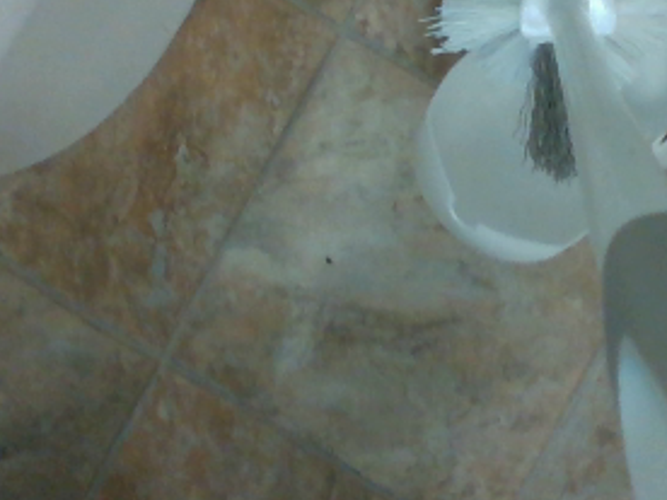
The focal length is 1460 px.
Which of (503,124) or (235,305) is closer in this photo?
(503,124)

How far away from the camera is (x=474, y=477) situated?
0.749 metres

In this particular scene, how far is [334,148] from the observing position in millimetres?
747

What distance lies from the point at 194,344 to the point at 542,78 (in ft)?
0.835

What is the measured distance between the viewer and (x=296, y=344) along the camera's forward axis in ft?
2.485

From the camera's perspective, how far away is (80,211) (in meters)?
0.770

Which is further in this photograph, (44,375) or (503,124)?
(44,375)

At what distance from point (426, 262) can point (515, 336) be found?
58 mm

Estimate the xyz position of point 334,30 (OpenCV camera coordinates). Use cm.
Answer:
(0.0, -11.2, 74.2)

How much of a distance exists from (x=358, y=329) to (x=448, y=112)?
18.7cm

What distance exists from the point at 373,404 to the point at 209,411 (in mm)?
85

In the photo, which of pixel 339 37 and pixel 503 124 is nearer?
pixel 503 124

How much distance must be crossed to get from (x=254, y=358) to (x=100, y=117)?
14.8 centimetres

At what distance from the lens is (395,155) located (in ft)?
2.436

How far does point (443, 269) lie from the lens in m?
0.744

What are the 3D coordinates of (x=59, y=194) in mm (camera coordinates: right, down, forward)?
(-142, -29, 771)

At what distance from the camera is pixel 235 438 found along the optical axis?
2.512 ft

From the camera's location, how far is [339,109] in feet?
2.443

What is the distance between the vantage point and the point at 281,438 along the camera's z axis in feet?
2.501

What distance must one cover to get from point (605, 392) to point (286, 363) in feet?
0.530

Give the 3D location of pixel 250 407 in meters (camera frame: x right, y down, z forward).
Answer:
(-0.042, 0.080, 0.763)
